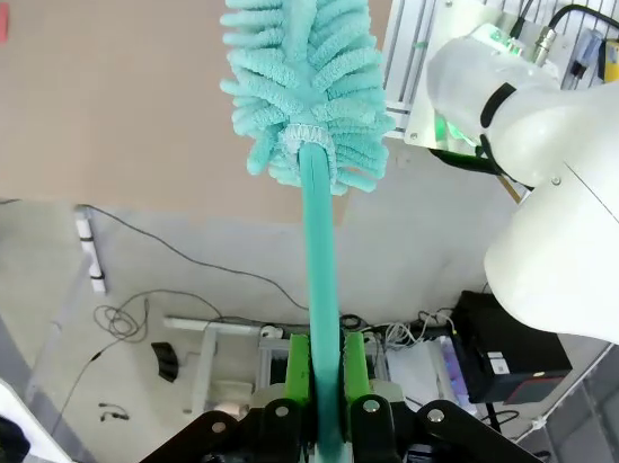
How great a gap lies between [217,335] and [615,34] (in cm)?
203.6

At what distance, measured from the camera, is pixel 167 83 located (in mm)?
418

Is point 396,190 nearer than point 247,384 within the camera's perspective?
Yes

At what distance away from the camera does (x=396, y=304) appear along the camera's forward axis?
1.953 metres

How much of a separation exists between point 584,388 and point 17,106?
159.10 inches

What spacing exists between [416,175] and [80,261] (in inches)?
60.72

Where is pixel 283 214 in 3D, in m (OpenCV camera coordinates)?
(-0.033, -0.022, 0.526)

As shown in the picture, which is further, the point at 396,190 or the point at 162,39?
the point at 396,190

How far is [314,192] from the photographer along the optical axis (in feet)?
0.438

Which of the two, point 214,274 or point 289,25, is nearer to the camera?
point 289,25

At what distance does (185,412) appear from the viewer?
8.511 ft

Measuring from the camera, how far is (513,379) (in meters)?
1.662

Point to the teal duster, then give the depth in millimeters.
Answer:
[303,77], 142 millimeters

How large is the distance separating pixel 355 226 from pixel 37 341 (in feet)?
6.803

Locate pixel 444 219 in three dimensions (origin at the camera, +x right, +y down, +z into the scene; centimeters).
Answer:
(56.7, -5.6, 164.8)

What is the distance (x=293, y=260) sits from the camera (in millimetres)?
1755

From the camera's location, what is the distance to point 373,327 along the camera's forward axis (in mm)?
2022

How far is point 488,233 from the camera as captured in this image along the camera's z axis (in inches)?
67.03
